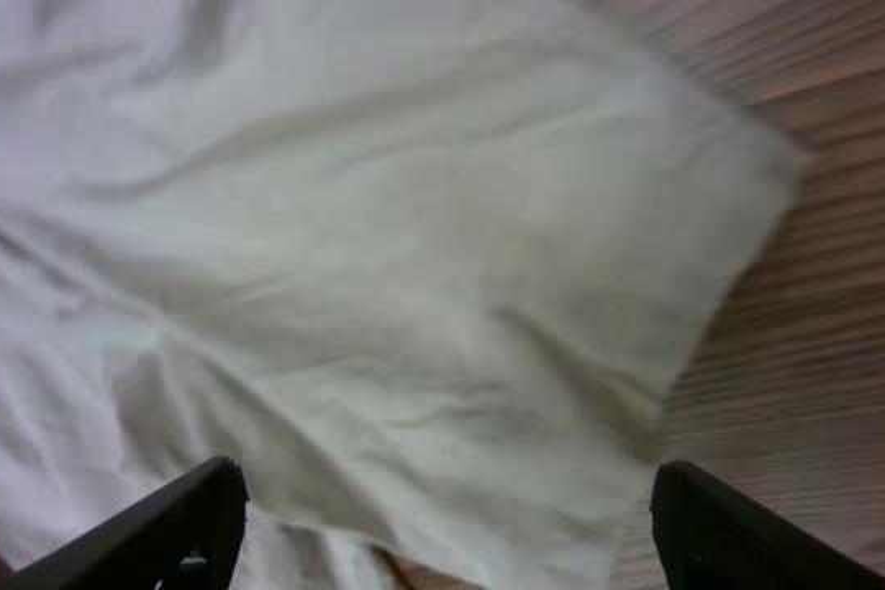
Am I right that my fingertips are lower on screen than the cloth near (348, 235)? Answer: Yes.
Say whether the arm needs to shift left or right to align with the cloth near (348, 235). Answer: My answer: left.
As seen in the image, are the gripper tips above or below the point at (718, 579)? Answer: In the image, the gripper tips are above the point at (718, 579).
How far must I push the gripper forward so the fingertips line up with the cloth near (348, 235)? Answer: The cloth near (348, 235): 0.160 meters.
